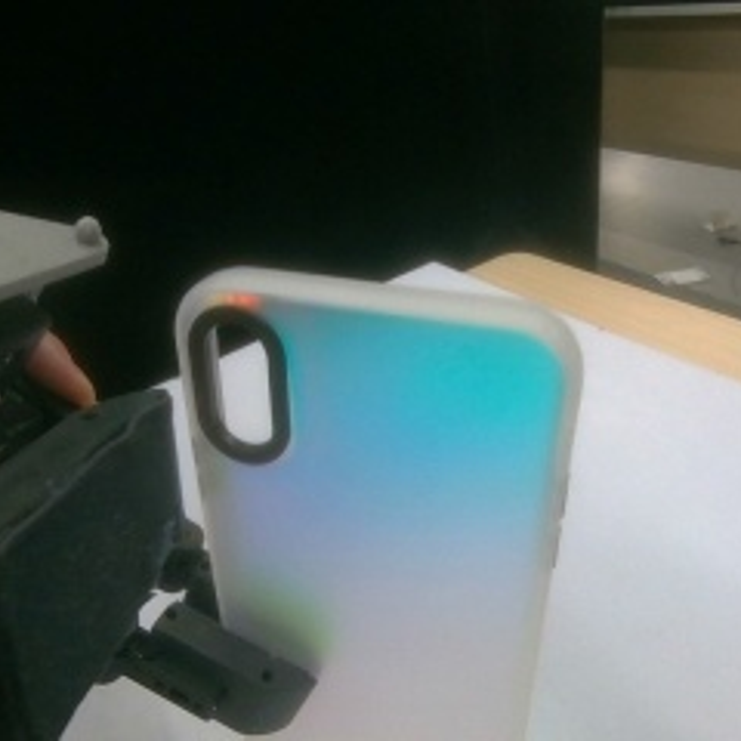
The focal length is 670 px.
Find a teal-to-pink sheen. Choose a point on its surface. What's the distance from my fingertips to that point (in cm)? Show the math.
Where the fingertips would meet: at (479, 410), depth ≈ 11.2 cm
Teal-to-pink sheen: at (390, 510), depth ≈ 12.9 cm
Ahead = object depth − fingertip depth = 12.9 − 11.2 = 1.7 cm
Right of the fingertips ≈ -1.6 cm
Down from the fingertips ≈ 2.0 cm
Distance = √(ahead² + right² + down²) = √(1.7² + (-1.6)² + 2.0²) = 3.1 cm
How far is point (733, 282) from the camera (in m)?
1.830
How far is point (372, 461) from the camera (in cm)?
12.5
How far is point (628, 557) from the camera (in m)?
0.302
